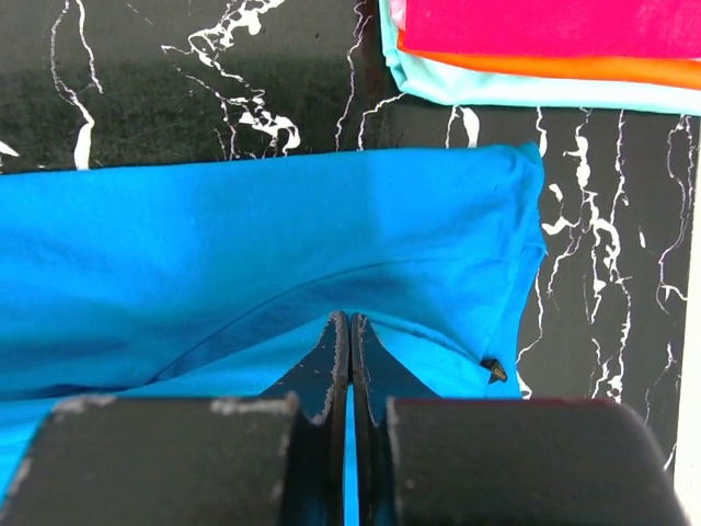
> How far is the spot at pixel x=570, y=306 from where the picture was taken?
Roughly 26.7 centimeters.
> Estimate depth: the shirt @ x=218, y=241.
Roughly 21.8 centimeters.
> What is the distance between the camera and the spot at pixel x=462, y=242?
Roughly 23.2 centimeters.
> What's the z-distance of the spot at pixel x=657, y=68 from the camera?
Roughly 21.0 centimeters.
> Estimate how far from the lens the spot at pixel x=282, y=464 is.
Roughly 3.2 centimeters.
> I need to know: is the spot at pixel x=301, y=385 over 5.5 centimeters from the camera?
Yes.
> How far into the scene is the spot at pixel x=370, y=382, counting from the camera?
Roughly 8.7 centimeters.
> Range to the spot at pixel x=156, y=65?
Roughly 20.4 centimeters.
